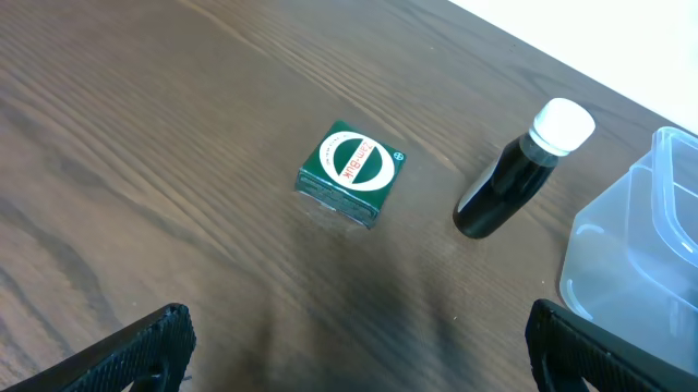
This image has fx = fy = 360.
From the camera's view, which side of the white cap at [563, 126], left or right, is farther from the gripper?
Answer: Right.
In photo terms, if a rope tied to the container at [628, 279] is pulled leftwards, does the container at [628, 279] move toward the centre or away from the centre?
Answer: Toward the centre.
